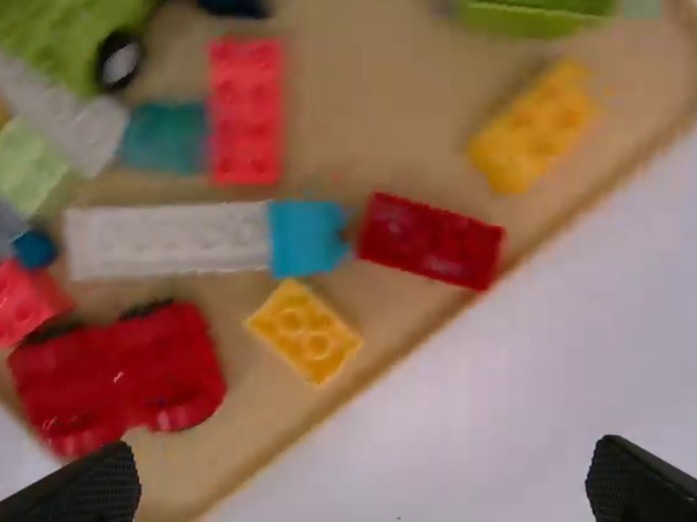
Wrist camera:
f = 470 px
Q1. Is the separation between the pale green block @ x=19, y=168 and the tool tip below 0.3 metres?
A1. Yes

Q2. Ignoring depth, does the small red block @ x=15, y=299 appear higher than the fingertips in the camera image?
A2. Yes

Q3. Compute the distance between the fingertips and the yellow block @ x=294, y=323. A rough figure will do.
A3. 0.14 metres

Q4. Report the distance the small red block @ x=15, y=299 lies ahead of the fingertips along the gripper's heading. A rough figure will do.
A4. 0.13 metres

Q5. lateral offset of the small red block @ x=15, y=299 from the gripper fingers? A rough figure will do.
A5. 0.16 metres to the left

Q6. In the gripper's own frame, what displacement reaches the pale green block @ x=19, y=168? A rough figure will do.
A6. 0.16 metres to the left, 0.03 metres up, 0.15 metres forward

